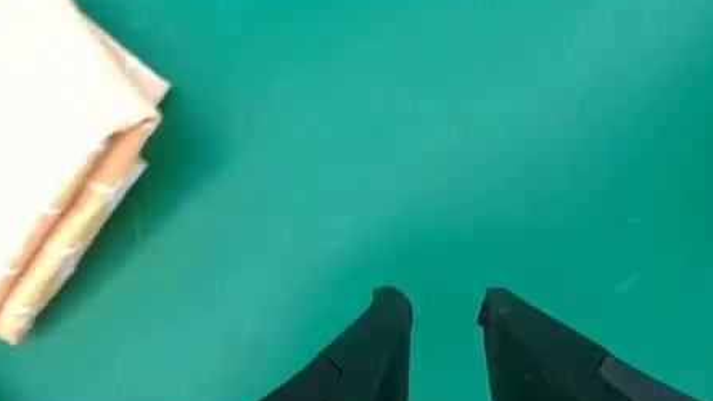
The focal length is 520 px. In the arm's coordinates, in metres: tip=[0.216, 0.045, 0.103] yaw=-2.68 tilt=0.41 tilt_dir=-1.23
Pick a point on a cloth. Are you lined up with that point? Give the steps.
Cloth: at (4, 174)
Spot straight below the gripper: (412, 287)
Error right in the picture ≈ -0.150 m
Error up in the picture ≈ 0.044 m
Picture right, in the arm's axes = (cos(yaw), sin(yaw)) = (cos(-2.68), sin(-2.68)) = (-0.895, -0.445)
Picture up, in the arm's axes = (-sin(yaw), cos(yaw)) = (0.445, -0.895)
Move = error right × picture right + error up × picture up = -0.150 × (-0.895, -0.445) + 0.044 × (0.445, -0.895) = (0.154, 0.027) m
Goal = tip + move = (0.216, 0.045) + (0.154, 0.027) = (0.370, 0.072) m
Length of the move = √(0.154² + 0.027²) = 0.156 m
Lined up (within 0.02 m)? 0.156 ≥ 0.02, so no
